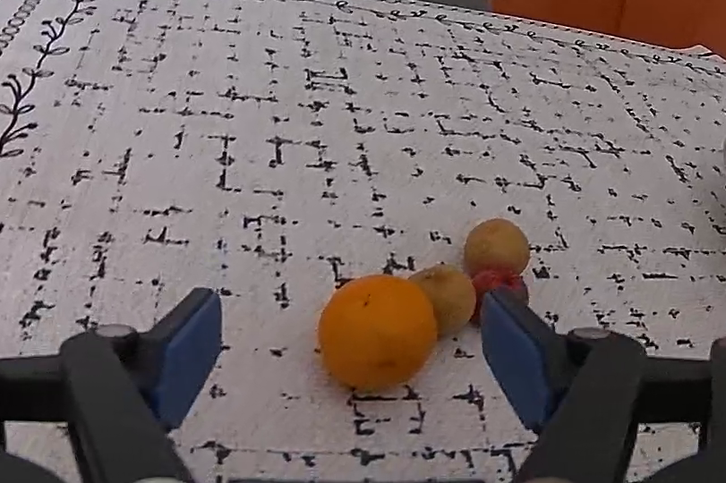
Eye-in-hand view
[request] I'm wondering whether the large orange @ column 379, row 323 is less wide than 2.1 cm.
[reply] No
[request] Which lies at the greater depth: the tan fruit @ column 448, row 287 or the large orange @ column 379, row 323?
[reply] Farther: the tan fruit
